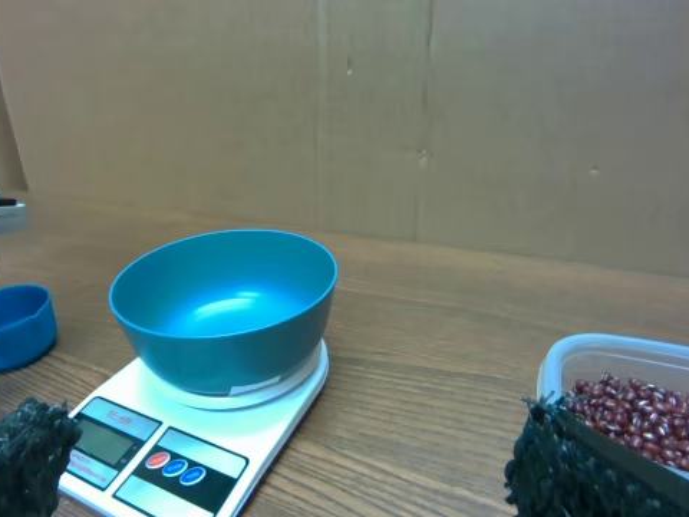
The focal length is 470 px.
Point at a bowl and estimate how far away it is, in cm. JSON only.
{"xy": [220, 300], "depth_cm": 42.4}
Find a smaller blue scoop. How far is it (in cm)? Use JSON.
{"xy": [25, 329], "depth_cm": 41.1}
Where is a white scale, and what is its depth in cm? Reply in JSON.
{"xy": [175, 453], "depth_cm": 30.1}
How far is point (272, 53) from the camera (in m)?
0.625
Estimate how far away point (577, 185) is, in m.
0.528
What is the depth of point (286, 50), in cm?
61.4
